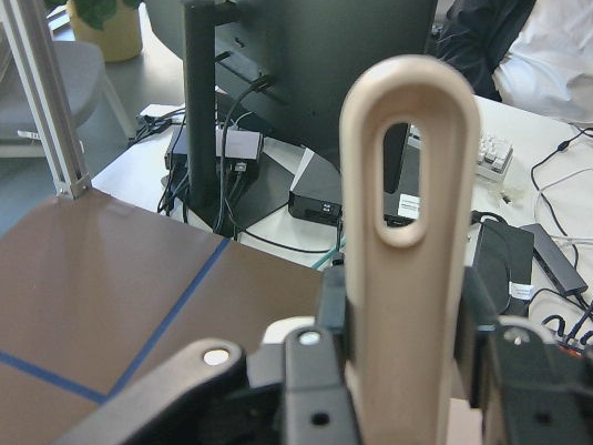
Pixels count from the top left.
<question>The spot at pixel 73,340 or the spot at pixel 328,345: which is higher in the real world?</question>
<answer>the spot at pixel 328,345</answer>
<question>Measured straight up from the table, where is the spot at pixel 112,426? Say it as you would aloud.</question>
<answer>four hundred thirty-five millimetres</answer>
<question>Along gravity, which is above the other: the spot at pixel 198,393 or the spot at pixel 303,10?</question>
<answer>the spot at pixel 198,393</answer>
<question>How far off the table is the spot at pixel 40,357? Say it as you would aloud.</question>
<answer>zero millimetres</answer>
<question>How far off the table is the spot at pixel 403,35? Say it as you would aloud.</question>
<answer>three hundred thirty-one millimetres</answer>
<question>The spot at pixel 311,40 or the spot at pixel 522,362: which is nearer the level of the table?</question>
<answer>the spot at pixel 311,40</answer>
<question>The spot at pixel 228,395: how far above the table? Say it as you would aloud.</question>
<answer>four hundred twenty-six millimetres</answer>
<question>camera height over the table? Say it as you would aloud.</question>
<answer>five hundred twenty-two millimetres</answer>
